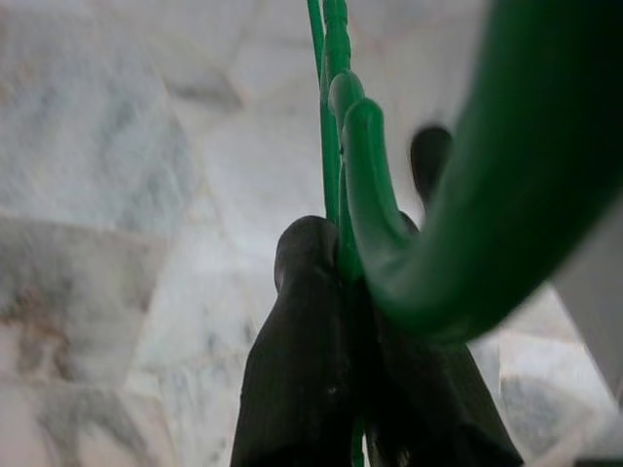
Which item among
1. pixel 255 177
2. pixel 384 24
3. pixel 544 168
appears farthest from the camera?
pixel 255 177

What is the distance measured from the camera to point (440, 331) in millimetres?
81

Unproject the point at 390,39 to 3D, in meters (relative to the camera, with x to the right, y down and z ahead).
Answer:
(0.111, -0.273, 0.538)

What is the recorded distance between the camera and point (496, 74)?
7.7cm

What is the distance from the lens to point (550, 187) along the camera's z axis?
0.069 m

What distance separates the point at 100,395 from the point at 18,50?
63.3 cm

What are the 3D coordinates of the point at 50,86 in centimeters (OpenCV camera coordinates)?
(-41.1, -23.7, 61.2)

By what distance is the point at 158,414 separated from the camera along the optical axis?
783 mm

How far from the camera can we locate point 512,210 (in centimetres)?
7.2

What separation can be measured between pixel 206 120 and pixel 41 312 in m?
0.484

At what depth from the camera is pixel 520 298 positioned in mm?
76

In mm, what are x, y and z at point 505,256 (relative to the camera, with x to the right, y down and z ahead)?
(37, 4, 73)

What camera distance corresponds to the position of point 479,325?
0.258 feet

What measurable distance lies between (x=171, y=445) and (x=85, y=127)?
64.0cm

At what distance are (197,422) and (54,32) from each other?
72.9cm

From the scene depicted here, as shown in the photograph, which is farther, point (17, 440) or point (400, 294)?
point (17, 440)

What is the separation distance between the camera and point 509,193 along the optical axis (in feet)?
0.237

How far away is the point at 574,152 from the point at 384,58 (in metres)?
0.536

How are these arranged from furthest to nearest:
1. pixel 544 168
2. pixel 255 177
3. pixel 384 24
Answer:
pixel 255 177
pixel 384 24
pixel 544 168

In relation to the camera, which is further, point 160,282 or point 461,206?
point 160,282

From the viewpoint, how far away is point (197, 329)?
71.7cm

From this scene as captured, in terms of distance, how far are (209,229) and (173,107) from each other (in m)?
0.202

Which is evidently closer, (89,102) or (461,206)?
(461,206)
